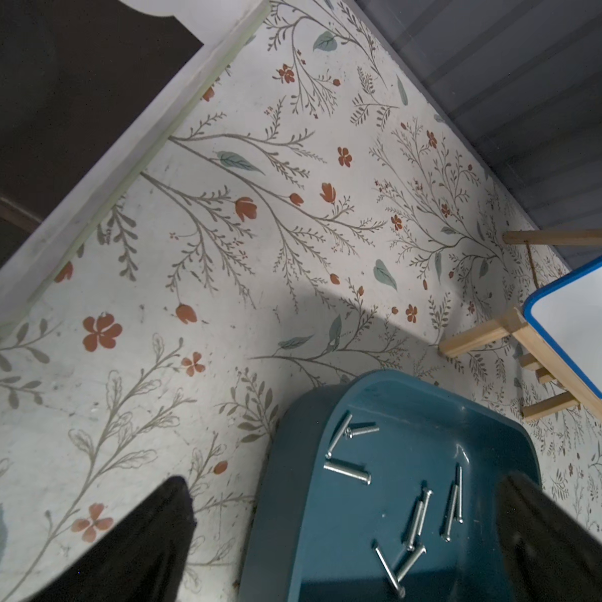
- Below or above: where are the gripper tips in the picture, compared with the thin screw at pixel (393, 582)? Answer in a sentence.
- The gripper tips appear above the thin screw at pixel (393, 582) in the picture.
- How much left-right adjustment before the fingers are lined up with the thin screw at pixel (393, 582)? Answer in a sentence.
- For the fingers to line up with the thin screw at pixel (393, 582), the hand should shift 0.038 meters right.
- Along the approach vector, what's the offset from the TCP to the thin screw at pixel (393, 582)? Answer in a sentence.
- For the fingertips to be even with the thin screw at pixel (393, 582), the arm must advance 0.066 meters.
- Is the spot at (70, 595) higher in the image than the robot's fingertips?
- No.
